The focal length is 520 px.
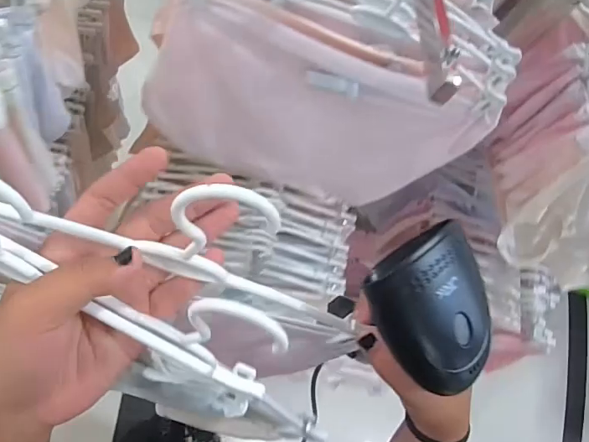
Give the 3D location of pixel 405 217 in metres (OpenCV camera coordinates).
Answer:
(0.181, -0.008, 0.825)

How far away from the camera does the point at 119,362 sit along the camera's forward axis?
224 mm

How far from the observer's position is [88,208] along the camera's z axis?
23.0cm

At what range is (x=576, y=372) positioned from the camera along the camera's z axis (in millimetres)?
2023

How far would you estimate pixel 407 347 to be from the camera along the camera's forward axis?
25.4cm

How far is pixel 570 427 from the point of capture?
1934 millimetres

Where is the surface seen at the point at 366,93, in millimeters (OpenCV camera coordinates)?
(61, -102, 407)

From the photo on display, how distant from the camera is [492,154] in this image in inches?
24.92

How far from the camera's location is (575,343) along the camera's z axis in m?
2.040

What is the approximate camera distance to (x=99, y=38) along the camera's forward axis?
2.309 feet

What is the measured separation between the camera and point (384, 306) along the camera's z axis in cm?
24.3
